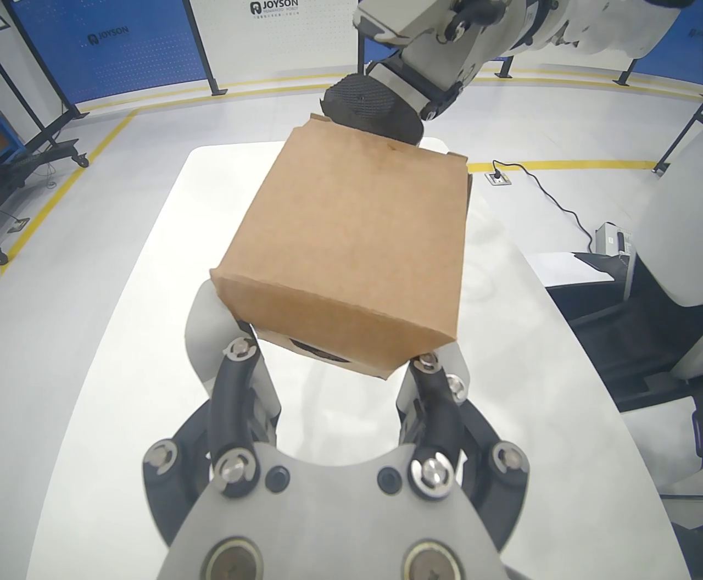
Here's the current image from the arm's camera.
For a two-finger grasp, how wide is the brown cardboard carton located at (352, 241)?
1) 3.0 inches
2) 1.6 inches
1
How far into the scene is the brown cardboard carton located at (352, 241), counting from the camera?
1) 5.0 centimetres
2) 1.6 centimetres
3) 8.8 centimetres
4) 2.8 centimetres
3
